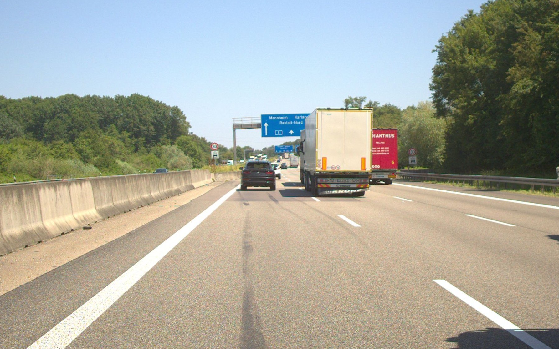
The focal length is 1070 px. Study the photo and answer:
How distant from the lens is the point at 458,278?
46.7 feet

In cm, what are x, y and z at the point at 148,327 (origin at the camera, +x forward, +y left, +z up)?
(986, 121, -140)

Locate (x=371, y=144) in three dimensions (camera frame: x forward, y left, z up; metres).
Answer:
(47.21, -4.05, 1.31)

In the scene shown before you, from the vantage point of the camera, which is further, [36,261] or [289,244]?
[289,244]

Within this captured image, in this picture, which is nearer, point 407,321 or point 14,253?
point 407,321

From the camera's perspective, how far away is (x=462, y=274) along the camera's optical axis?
14781mm

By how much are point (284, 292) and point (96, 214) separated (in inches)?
595

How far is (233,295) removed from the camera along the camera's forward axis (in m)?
12.4

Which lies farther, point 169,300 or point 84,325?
point 169,300

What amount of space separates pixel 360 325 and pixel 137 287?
385 cm

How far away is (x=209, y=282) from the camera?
44.9 ft

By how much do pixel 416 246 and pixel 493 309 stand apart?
334 inches

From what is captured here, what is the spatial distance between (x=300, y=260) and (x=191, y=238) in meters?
4.74

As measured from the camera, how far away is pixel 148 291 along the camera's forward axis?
12.6 metres

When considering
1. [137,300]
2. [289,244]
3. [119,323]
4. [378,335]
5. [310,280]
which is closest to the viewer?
[378,335]

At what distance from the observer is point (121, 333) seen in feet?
31.4

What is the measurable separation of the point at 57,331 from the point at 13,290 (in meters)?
3.44

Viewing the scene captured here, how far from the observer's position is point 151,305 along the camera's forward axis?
1139cm

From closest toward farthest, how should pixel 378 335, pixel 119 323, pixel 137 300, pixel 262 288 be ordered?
1. pixel 378 335
2. pixel 119 323
3. pixel 137 300
4. pixel 262 288

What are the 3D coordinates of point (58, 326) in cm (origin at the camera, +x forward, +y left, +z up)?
(992, 205, -140)

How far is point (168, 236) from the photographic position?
2209 centimetres

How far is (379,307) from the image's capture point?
447 inches

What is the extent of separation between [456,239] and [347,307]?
34.9 feet
